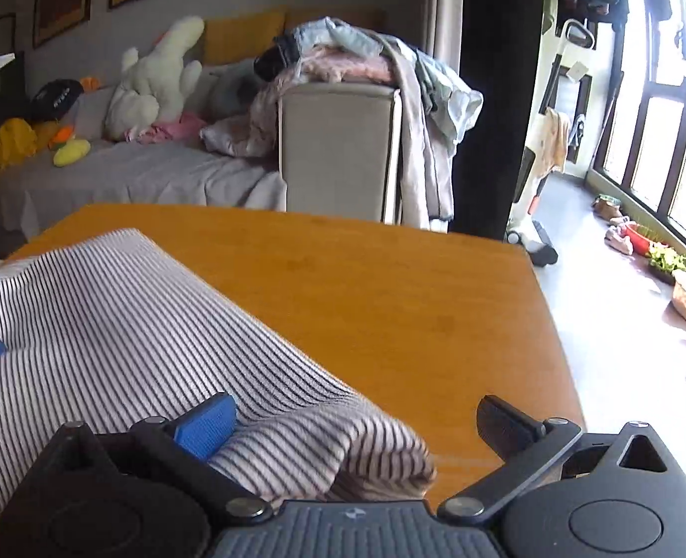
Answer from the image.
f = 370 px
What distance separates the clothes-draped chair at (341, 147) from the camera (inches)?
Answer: approx. 28.4 in
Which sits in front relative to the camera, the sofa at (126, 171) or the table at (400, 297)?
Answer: the table
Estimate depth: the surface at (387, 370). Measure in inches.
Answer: approx. 8.2 in
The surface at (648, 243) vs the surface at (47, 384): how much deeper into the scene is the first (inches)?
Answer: approx. 60.3 in
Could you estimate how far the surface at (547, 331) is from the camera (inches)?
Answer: approx. 9.6 in
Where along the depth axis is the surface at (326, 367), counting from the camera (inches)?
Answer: approx. 8.2 in
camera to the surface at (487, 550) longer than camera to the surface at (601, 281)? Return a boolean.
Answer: false
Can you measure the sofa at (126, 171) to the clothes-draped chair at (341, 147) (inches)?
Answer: approx. 26.2 in
